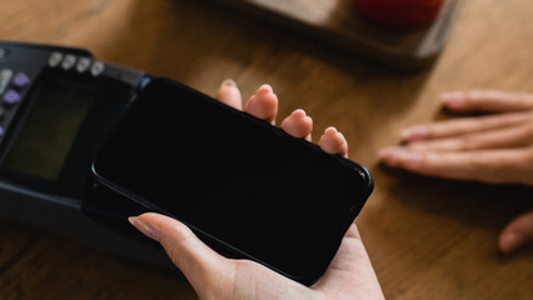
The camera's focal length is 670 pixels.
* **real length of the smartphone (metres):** 0.125
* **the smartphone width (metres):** 0.066
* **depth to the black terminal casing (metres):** 0.358
